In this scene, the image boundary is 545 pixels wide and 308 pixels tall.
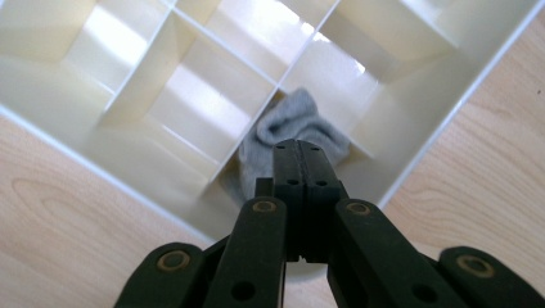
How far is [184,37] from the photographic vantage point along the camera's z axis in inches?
6.03

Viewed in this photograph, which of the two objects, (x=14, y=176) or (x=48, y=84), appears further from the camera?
(x=14, y=176)

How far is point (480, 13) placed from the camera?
0.436 ft

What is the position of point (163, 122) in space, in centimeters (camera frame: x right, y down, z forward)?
(-6.8, -2.0, 17.5)

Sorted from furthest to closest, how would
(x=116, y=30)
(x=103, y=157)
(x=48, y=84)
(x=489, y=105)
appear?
(x=489, y=105)
(x=116, y=30)
(x=48, y=84)
(x=103, y=157)

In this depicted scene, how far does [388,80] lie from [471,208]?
0.363 ft

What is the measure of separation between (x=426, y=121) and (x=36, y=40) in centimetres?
19.3

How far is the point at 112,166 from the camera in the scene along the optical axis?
10.9cm

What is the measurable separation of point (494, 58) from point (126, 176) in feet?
0.480

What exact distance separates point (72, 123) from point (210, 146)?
0.250 ft

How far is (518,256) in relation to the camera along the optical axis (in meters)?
0.203

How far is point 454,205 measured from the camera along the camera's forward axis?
0.639 feet

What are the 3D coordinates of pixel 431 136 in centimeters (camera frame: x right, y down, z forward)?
(6.1, -0.7, 10.6)

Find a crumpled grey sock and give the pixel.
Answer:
(296, 126)

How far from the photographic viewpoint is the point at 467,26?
0.137 m

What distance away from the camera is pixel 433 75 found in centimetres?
13.5

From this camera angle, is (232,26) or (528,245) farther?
(528,245)

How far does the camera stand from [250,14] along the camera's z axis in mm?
167
